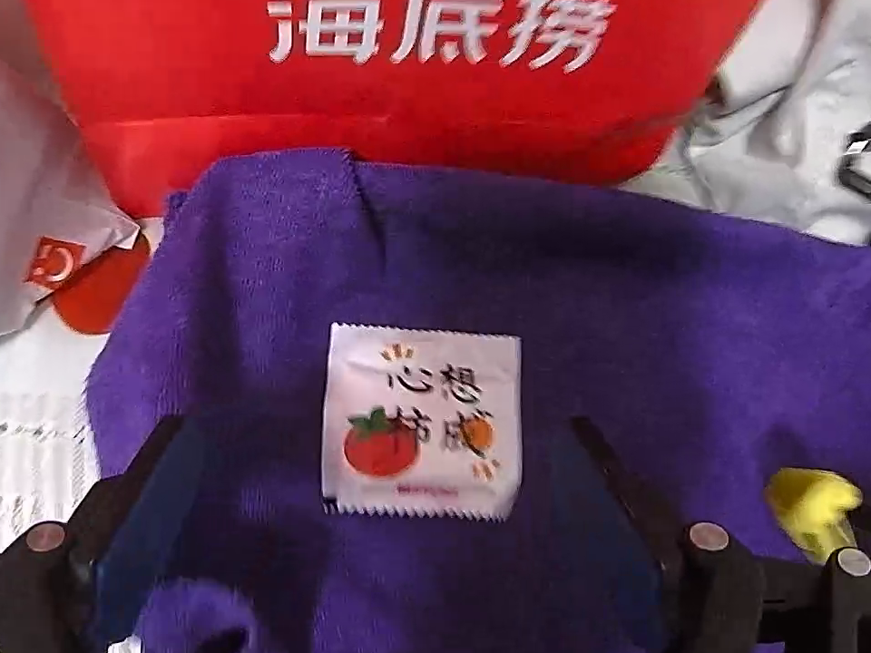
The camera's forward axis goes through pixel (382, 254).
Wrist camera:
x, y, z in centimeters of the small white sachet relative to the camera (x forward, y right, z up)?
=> (17.1, 1.4, -4.7)
